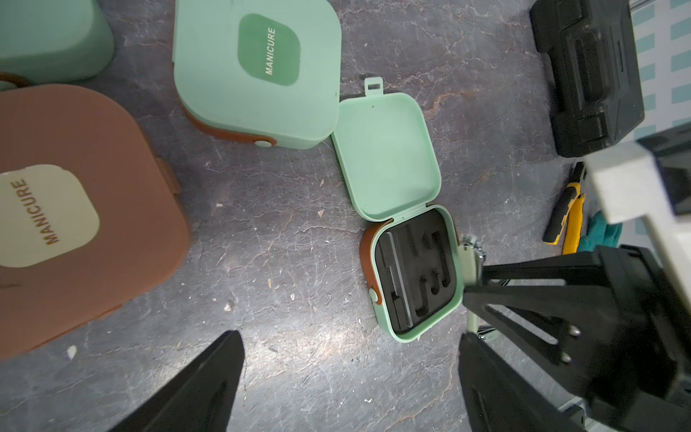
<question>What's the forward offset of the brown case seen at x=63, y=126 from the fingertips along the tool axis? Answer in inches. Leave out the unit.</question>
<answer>2.3</answer>
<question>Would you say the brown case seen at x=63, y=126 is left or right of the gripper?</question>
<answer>left</answer>
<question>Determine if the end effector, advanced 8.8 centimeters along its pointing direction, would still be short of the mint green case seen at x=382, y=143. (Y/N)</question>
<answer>Y</answer>
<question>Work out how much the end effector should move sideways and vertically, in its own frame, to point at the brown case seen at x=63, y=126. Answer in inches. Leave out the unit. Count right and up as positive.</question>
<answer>[-5.4, 2.7]</answer>
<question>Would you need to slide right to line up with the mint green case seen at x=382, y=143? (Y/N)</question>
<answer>Y</answer>
